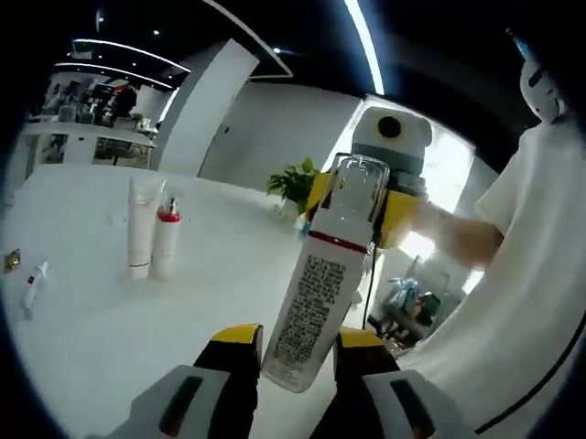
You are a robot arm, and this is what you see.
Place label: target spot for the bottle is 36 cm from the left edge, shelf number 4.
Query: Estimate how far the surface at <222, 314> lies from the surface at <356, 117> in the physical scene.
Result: 107.9 inches.
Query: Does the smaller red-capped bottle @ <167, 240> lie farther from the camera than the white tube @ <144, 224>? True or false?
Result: True.
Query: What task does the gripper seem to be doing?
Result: It seems to be picking up or moving a white container with printed text above the table.
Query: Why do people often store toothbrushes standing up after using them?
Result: Standing them up lets the water drain off so the bristles can air dry.
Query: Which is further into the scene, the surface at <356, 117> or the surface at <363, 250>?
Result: The surface at <356, 117>.
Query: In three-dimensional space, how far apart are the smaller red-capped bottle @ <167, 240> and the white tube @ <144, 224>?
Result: 2.2 inches.
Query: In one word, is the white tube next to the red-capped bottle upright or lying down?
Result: Upright
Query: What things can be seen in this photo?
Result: There is a white table with tubes and bottles on it, a green plant, a gripper holding a white container with a clear top, and another yellow and black device nearby.
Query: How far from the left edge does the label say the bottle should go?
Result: The label says the bottle should go 36 cm from the left edge.
